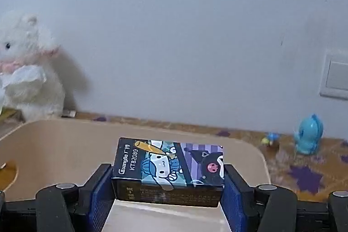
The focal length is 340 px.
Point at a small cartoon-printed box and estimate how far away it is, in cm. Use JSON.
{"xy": [170, 169], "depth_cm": 13.2}
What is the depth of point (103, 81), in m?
0.693
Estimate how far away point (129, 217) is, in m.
0.417
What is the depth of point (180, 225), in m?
0.406
